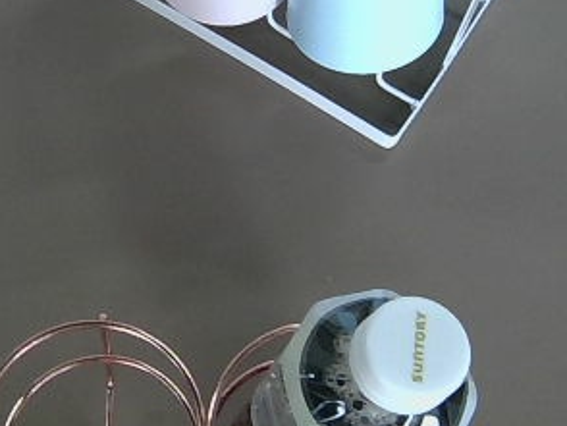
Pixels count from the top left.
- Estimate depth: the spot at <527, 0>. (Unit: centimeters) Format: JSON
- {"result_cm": 54.4}
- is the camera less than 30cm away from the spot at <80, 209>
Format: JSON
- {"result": false}
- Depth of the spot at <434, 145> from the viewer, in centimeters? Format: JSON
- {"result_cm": 51.6}
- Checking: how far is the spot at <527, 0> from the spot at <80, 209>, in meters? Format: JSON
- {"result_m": 0.288}
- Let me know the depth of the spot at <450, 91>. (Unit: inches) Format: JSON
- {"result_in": 20.7}
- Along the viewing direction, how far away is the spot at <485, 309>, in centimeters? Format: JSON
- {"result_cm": 49.0}
